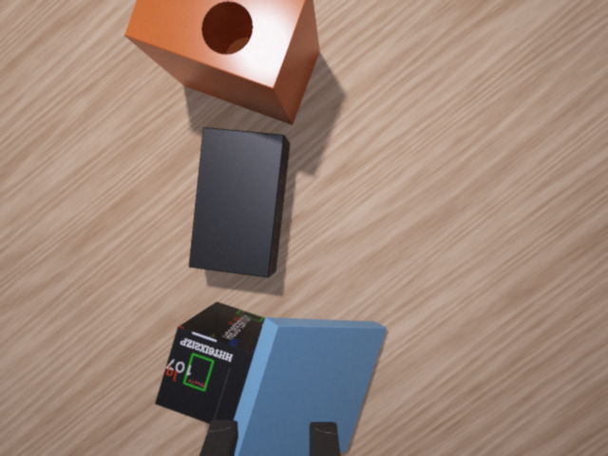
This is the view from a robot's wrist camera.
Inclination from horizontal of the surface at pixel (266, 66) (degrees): 0 degrees
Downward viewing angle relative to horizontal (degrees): 84 degrees
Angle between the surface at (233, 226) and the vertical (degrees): 90 degrees
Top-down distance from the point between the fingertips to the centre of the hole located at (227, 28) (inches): 6.9 inches
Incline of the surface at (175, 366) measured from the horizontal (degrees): 0 degrees
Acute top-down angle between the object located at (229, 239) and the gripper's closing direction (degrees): 85 degrees
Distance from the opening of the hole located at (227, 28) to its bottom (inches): 1.6 inches
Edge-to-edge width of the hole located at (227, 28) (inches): 1.0 inches
